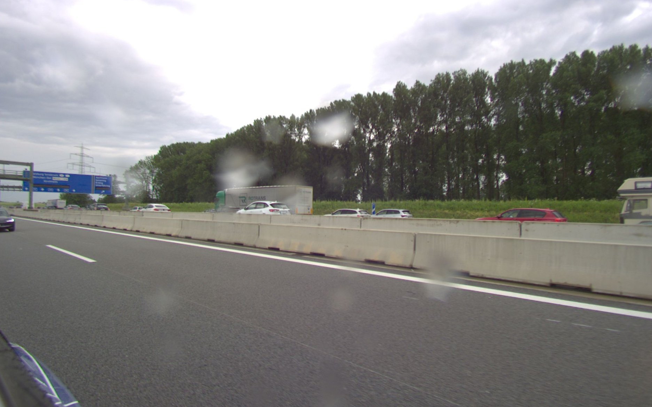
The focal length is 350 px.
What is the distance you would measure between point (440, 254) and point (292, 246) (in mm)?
4757

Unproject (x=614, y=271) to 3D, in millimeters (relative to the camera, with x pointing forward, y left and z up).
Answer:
(5780, -4693, -1081)

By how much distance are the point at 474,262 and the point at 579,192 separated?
298 ft

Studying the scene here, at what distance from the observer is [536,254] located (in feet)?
21.5

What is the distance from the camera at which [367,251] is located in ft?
29.6

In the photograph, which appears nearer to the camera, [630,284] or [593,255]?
[630,284]

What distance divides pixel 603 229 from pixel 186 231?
15114mm

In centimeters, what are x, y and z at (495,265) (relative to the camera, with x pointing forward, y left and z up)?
(695, -334, -118)

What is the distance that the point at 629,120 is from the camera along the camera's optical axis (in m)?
74.5

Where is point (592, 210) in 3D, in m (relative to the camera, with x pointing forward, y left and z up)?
(37.68, -28.37, -0.76)

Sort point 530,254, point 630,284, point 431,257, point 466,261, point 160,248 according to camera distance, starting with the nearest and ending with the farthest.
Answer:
point 630,284
point 530,254
point 466,261
point 431,257
point 160,248

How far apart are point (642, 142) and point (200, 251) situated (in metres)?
98.2

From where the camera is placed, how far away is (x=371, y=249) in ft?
29.4

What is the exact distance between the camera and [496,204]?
147 ft

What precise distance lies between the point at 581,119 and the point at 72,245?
95.9 metres

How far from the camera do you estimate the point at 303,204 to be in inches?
1402

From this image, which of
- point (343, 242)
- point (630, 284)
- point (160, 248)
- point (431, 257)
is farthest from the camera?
point (160, 248)

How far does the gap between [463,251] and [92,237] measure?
1690 cm

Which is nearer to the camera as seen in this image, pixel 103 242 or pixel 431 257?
pixel 431 257

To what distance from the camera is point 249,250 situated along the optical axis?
37.1 feet

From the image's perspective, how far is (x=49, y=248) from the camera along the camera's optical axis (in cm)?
1228

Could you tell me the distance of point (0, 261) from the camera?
917 centimetres

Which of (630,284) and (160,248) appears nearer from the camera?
(630,284)
